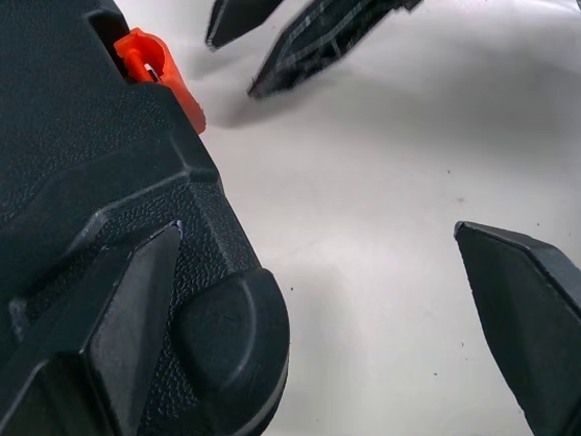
Between point (182, 390) and point (102, 114), the one that comes first in depth is point (182, 390).
Comparing point (11, 138) with point (513, 342), the object at greater depth is point (11, 138).
As far as I can tell, point (516, 313) is 8 centimeters from the camera.
Of point (403, 291) and point (276, 321), the one with the larger depth is point (403, 291).
In the real scene, point (102, 114) and point (516, 313) are separated by 11 centimeters, point to point.
